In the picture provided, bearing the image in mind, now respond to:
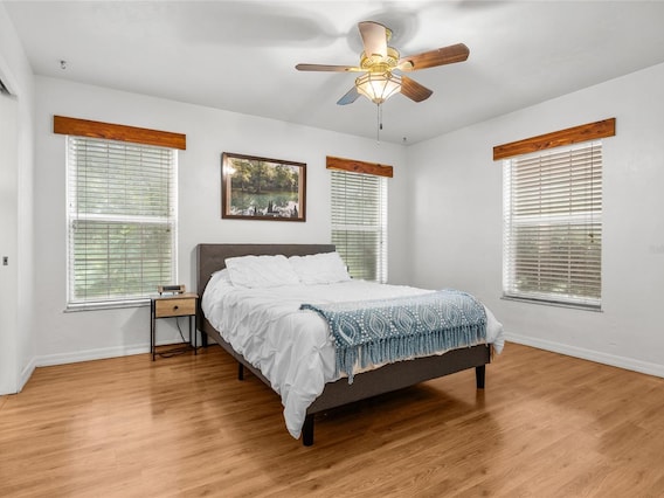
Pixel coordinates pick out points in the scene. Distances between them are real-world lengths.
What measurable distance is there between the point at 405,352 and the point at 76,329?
3.06m

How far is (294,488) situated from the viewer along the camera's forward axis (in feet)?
5.49

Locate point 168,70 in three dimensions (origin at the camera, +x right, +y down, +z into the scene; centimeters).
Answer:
(-143, -156, 316)

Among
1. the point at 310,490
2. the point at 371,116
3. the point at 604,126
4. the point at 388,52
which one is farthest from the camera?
the point at 371,116

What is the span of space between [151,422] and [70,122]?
9.26 ft

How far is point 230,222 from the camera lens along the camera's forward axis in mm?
4176

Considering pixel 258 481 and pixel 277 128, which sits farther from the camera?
pixel 277 128

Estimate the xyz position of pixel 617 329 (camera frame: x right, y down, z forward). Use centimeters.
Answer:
(262, 74, 350)

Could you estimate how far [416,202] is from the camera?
18.2 ft

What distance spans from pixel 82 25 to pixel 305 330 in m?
2.62

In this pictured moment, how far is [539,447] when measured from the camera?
2069 mm

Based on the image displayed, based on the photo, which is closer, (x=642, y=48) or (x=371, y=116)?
(x=642, y=48)

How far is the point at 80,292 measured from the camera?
135 inches

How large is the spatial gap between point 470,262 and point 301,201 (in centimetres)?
231

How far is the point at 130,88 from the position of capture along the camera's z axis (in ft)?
11.5

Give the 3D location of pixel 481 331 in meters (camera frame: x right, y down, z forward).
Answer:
(1.08, 0.60, 2.71)

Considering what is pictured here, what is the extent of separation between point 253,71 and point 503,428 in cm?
329

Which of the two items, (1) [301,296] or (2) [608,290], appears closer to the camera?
(1) [301,296]

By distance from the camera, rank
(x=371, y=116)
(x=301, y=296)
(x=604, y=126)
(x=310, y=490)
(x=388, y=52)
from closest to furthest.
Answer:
(x=310, y=490), (x=388, y=52), (x=301, y=296), (x=604, y=126), (x=371, y=116)

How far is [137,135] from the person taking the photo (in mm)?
3606

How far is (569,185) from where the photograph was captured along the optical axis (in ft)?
12.7

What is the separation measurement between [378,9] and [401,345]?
7.00 feet

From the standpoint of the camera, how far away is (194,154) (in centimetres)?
396
